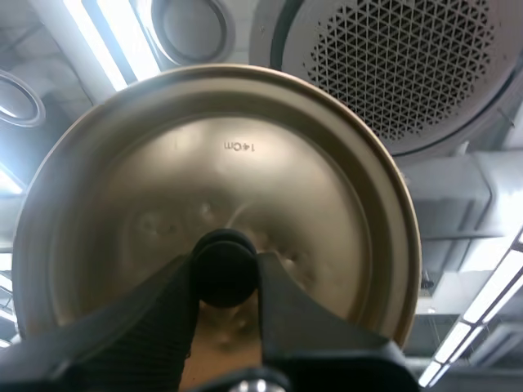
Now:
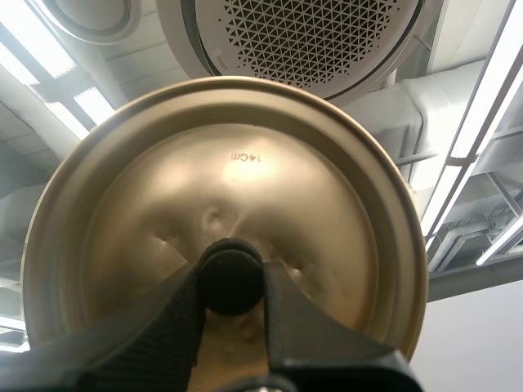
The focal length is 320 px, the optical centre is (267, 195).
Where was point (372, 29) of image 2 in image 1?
[454, 94]
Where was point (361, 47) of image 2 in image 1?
[438, 111]
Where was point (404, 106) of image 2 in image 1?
[471, 178]
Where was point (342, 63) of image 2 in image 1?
[416, 123]
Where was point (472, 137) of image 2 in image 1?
out of view
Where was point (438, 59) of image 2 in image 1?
[518, 137]
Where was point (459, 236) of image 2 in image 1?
[513, 333]
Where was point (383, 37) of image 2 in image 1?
[464, 105]
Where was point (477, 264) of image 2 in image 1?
out of view
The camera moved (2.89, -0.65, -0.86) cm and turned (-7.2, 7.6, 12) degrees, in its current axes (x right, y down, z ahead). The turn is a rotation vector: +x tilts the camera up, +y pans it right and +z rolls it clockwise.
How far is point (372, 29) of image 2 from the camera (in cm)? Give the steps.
Match in image 1: (454, 94)
Lens distortion: small
Without the rotation = (454, 94) rotated by (7.2, -7.6, -12) degrees = (381, 23)
Parallax in x = 381 - 372 = 9 px, too small to triangulate
Depth: about 109.3 cm
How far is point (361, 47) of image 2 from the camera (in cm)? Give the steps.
Match in image 1: (438, 111)
Lens distortion: small
Without the rotation = (438, 111) rotated by (7.2, -7.6, -12) degrees = (369, 43)
Parallax in x = 369 - 361 = 8 px, too small to triangulate
Depth: about 114.1 cm
